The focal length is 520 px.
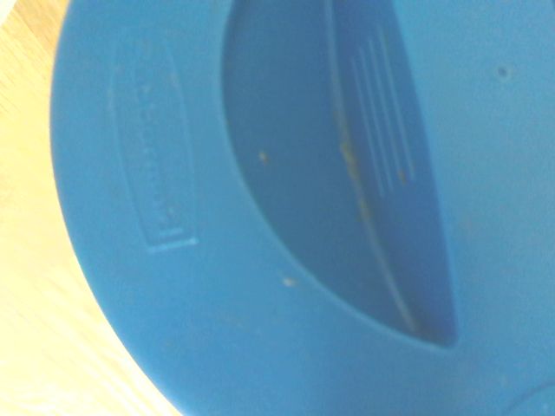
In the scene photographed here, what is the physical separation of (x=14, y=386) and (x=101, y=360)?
0.209 ft

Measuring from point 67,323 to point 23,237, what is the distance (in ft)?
0.246

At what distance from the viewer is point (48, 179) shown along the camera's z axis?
31.2 cm

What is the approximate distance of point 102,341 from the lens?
384 mm

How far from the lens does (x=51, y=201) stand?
0.319 m

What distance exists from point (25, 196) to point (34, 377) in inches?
5.93

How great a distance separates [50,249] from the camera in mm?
334

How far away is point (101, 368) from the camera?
0.397m

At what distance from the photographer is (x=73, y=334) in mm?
373

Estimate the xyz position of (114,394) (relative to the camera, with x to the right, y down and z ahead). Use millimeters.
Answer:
(-128, 146, 415)

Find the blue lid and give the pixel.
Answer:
(173, 217)

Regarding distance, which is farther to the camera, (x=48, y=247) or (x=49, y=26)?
(x=48, y=247)

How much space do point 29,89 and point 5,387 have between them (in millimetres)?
228

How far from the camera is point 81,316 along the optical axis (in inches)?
14.45

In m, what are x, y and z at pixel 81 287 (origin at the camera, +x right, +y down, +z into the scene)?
(-0.131, 0.052, 0.355)

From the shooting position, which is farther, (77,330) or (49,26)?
(77,330)

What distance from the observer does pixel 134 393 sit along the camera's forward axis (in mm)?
420
